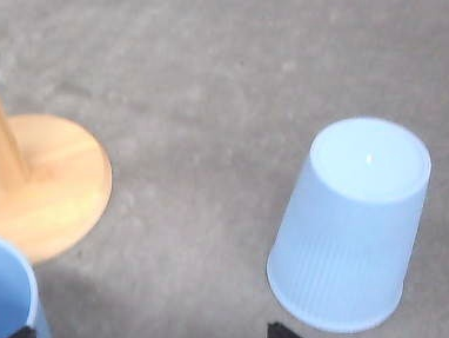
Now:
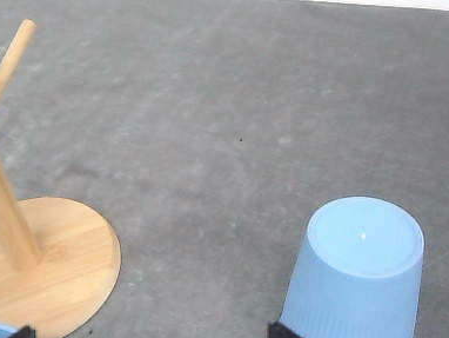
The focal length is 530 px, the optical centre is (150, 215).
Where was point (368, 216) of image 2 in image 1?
[375, 140]
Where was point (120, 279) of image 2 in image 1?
[111, 203]
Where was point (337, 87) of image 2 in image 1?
[347, 12]
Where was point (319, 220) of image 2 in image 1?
[323, 142]
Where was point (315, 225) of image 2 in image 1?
[319, 146]
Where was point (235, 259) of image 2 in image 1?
[230, 187]
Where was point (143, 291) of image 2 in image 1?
[134, 215]
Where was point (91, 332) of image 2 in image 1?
[79, 255]
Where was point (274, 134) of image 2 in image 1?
[277, 59]
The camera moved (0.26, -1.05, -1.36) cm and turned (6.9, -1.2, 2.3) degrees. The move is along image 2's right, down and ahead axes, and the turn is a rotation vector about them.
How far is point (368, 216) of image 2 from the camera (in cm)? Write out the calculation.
In image 1: (375, 140)
Lens distortion: small
Without the rotation = (375, 140) rotated by (-6.9, 1.2, -2.3) degrees = (384, 195)
Disparity in y = 195 - 216 = -21 px
Pixels from centre = 195 - 215 = -20 px
Depth = (focal length × move down - pixels from centre × move ahead) / disparity = (530 × (-1.05) - (-20) × (-1.36)) / (-21) = (-556.5 - 27.2) / (-21) = -583.7 / (-21) = 27.8 cm
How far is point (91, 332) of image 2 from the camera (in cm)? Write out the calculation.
In image 1: (79, 255)
Lens distortion: small
Without the rotation = (79, 255) rotated by (-6.9, 1.2, -2.3) degrees = (92, 323)
Disparity in y = 323 - 332 = -9 px, too small to triangulate
Depth by eye ≈ 38.5 cm
